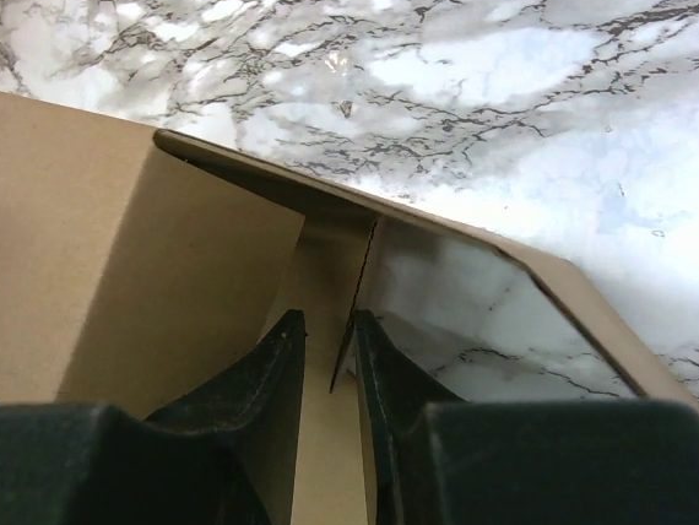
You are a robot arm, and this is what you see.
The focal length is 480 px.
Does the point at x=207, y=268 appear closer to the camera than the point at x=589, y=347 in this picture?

yes

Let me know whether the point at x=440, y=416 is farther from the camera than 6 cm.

no

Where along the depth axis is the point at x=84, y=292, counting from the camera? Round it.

approximately 9 cm

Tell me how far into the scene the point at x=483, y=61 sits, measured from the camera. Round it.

approximately 16 cm

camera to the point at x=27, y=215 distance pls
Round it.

approximately 10 cm

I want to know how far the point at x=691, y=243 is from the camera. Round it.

approximately 13 cm

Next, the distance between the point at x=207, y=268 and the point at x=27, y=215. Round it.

approximately 4 cm

